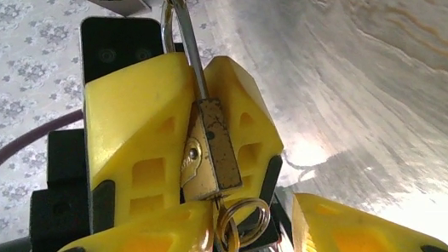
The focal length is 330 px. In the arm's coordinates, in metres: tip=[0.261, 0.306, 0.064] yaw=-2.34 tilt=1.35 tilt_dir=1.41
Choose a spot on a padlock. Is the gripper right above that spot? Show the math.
Padlock: at (215, 155)
Spot straight below the gripper: (253, 211)
Offset right in the picture ≈ -0.014 m
Offset up in the picture ≈ 0.014 m
Picture right, in the arm's axes = (cos(yaw), sin(yaw)) = (cos(-2.34), sin(-2.34)) = (-0.696, -0.718)
Picture up, in the arm's axes = (-sin(yaw), cos(yaw)) = (0.718, -0.696)
Move = offset right × picture right + offset up × picture up = -0.014 × (-0.696, -0.718) + 0.014 × (0.718, -0.696) = (0.020, 0.000) m
Target = tip + move = (0.261, 0.306) + (0.020, 0.000) = (0.281, 0.306) m
Length of the move = √(0.020² + 0.000²) = 0.02000 m
Lined up (within 0.02 m)? 0.02000 ≥ 0.02, so no
